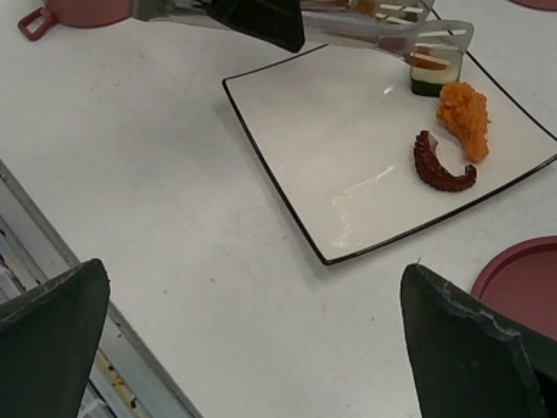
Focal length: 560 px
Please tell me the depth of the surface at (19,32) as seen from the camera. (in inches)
24.9
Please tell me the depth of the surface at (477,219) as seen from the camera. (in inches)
17.3
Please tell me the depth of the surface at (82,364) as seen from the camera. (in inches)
5.1
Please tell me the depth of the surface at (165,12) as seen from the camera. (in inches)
15.2
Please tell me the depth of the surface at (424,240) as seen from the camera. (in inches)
17.2
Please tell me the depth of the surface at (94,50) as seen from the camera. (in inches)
23.6
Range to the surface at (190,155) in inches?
20.0
